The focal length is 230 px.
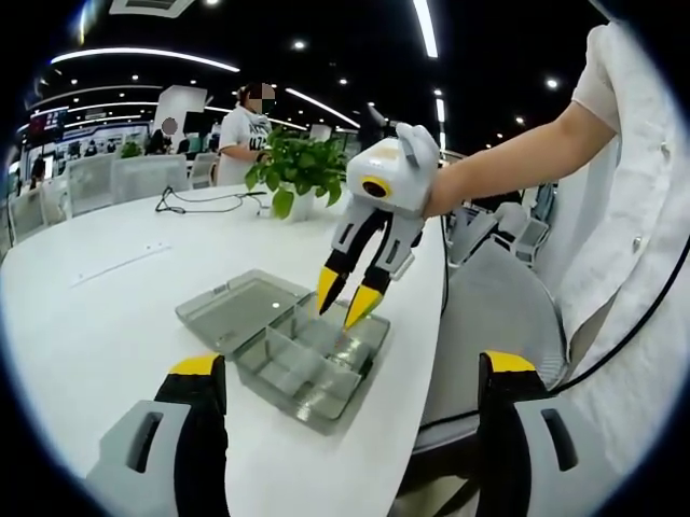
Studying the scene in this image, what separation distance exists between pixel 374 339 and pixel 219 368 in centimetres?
23.2

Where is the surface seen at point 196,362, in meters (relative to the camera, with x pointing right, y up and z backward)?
(-0.069, -0.048, -0.078)

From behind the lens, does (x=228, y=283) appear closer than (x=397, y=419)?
No

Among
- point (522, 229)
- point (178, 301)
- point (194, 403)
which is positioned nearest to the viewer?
point (194, 403)

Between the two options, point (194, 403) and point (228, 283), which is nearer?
point (194, 403)

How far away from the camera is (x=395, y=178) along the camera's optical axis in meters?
0.176

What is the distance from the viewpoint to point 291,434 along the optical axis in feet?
0.518

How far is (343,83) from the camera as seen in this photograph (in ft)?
12.124

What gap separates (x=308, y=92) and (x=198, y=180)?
11.596 ft

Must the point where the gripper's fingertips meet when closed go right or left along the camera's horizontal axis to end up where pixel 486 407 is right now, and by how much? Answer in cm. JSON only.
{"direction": "right", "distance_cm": 5.3}

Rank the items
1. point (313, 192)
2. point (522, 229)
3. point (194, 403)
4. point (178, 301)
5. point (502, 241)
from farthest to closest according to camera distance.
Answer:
point (502, 241) → point (522, 229) → point (313, 192) → point (178, 301) → point (194, 403)

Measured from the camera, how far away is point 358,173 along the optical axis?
0.187m

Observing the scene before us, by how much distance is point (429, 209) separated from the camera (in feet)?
0.782

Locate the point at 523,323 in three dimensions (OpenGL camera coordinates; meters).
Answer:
(0.219, -0.084, -0.214)

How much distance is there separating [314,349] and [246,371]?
0.362 ft

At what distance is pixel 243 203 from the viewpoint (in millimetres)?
839

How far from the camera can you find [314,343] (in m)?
0.281

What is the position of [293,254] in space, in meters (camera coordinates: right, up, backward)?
(-0.127, 0.005, -0.509)

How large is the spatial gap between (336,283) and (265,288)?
15.2cm

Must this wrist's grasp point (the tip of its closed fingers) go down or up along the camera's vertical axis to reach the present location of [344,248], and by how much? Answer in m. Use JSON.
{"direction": "up", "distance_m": 0.068}

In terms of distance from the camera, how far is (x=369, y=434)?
0.173 meters

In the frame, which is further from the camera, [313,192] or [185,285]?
[313,192]

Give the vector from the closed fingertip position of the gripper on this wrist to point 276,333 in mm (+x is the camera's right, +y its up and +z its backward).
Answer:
(-79, -20, -101)

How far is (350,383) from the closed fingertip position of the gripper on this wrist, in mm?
101

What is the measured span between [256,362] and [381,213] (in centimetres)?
21.4

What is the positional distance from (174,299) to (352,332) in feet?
0.919

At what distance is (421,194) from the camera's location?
19.2cm
